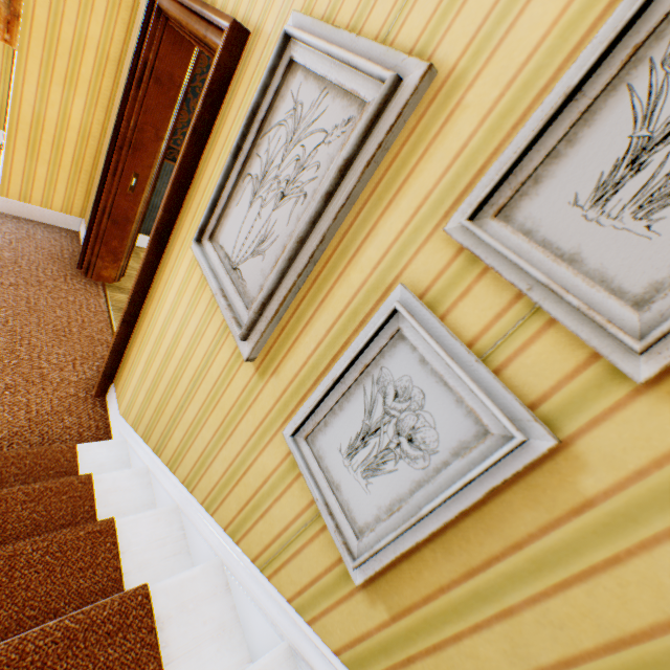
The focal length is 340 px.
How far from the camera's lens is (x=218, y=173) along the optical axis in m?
1.56

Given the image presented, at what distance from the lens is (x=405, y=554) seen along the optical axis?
2.49ft

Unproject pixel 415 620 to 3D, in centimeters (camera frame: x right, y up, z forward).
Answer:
(17, -62, 73)

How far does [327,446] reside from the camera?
36.8 inches

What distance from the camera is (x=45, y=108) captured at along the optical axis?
296 cm

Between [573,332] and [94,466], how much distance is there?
7.61 ft

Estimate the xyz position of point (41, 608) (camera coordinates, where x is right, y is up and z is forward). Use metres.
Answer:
(-0.93, -0.87, 1.07)

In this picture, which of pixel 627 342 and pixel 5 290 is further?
pixel 5 290

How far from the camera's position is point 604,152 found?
562 millimetres

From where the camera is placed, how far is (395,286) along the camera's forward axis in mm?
838

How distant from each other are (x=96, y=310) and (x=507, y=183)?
3.45 metres

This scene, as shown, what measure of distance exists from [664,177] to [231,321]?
115 cm

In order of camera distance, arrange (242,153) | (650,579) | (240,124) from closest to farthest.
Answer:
(650,579) < (242,153) < (240,124)

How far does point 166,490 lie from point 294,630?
975mm

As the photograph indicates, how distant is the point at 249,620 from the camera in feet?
3.65

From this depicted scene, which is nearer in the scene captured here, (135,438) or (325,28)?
(325,28)

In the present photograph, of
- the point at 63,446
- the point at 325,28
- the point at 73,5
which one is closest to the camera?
the point at 325,28

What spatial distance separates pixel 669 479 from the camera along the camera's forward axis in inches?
19.2

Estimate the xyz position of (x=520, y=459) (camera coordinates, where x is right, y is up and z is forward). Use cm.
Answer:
(33, -22, 60)

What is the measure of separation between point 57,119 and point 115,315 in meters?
1.84

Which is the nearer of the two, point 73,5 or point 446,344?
point 446,344

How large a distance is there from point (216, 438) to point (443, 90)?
54.1 inches

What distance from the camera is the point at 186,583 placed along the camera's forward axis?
114 centimetres
